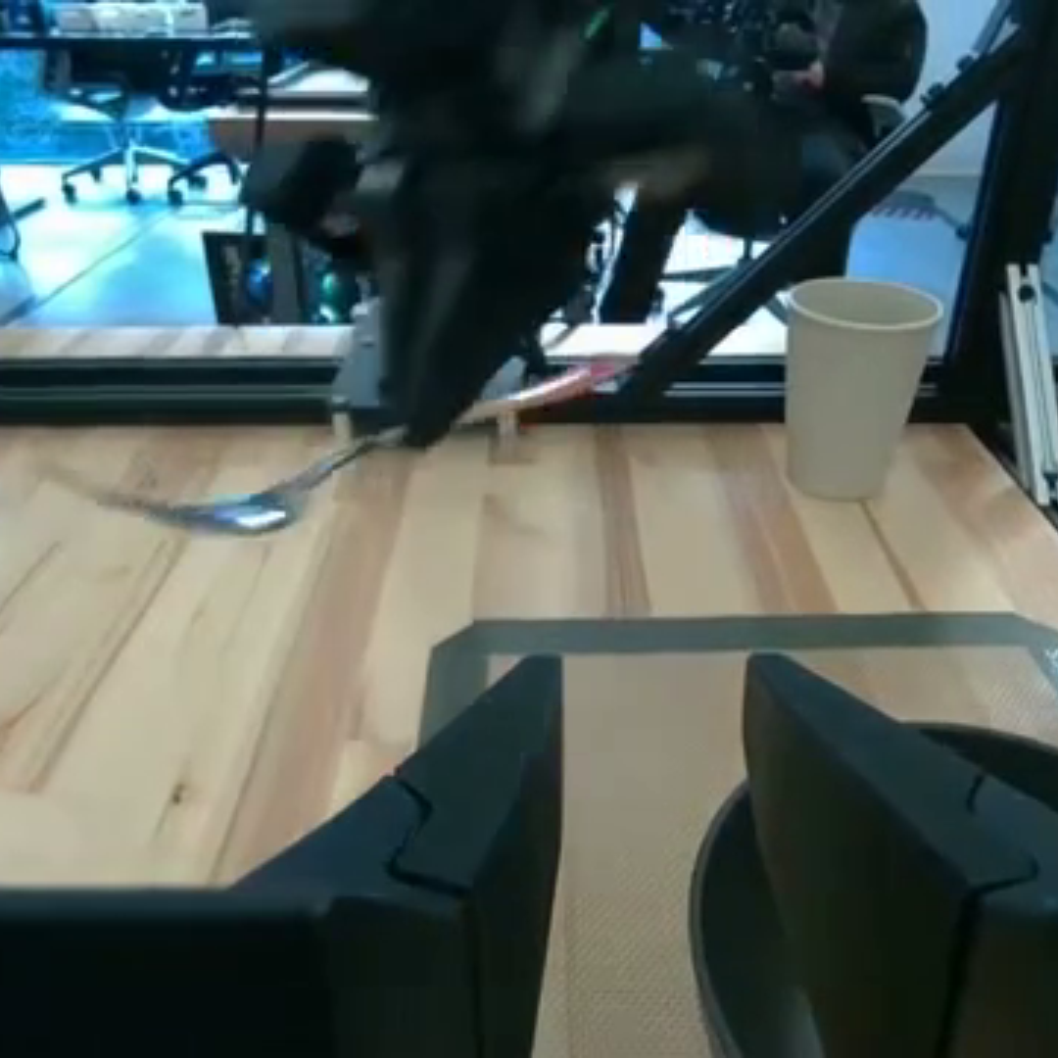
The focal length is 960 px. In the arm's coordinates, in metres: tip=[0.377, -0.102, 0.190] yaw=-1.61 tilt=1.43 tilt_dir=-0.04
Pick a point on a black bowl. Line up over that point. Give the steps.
Black bowl: pixel (727, 880)
Where the gripper would land: below the picture
Gap right in the picture ≈ 0.027 m
Gap up in the picture ≈ 0.092 m
Picture right, in the arm's axes = (cos(yaw), sin(yaw)) = (cos(-1.61), sin(-1.61)) = (-0.039, -0.999)
Picture up, in the arm's axes = (-sin(yaw), cos(yaw)) = (0.999, -0.039)
Move = gap right × picture right + gap up × picture up = 0.027 × (-0.039, -0.999) + 0.092 × (0.999, -0.039) = (0.091, -0.031) m
New position = tip + move = (0.377, -0.102) + (0.091, -0.031) = (0.468, -0.133) m
Length of the move = √(0.091² + (-0.031)²) = 0.096 m
Already lined up (within 0.02 m)? 0.096 ≥ 0.02, so no
